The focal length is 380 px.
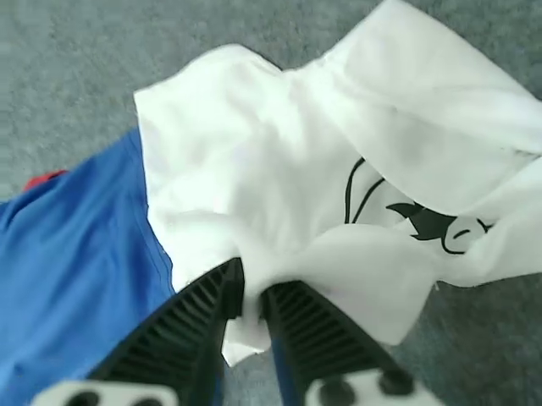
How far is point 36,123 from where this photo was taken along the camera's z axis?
1.072 feet

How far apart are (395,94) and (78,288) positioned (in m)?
0.249

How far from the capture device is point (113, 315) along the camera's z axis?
260 millimetres

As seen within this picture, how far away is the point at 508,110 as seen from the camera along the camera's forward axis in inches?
8.67

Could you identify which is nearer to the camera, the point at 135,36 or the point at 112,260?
the point at 112,260

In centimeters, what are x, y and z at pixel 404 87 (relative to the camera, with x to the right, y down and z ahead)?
(8.6, -7.4, 24.3)

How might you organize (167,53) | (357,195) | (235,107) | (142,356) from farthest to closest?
(167,53) > (235,107) > (357,195) > (142,356)

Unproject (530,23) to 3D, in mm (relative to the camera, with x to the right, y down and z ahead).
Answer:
(171, -119, 249)

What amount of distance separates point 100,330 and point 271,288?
192 millimetres

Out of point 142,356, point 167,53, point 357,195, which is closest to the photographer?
point 142,356

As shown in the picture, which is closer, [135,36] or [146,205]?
[146,205]

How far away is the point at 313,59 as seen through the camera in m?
0.278

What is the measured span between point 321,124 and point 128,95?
16.2 cm

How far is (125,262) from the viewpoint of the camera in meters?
0.261

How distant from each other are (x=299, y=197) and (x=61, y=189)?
0.588 ft

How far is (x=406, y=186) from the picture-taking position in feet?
0.767

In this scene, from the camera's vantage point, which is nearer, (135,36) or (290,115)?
(290,115)

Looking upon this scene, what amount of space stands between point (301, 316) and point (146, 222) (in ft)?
0.619

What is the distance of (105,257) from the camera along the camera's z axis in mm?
269

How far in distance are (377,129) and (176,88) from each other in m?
0.154

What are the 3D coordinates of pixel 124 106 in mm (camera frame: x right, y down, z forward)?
(-117, -79, 309)

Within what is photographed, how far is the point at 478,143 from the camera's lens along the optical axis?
0.714 feet

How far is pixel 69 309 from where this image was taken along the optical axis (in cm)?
26.2
